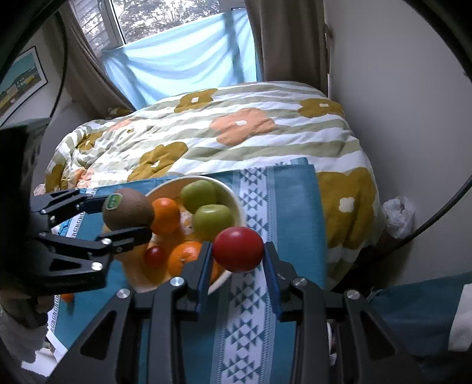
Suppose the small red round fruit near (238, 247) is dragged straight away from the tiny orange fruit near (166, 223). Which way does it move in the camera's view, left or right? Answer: right
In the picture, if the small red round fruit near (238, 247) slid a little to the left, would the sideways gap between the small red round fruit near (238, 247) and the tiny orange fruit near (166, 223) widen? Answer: no
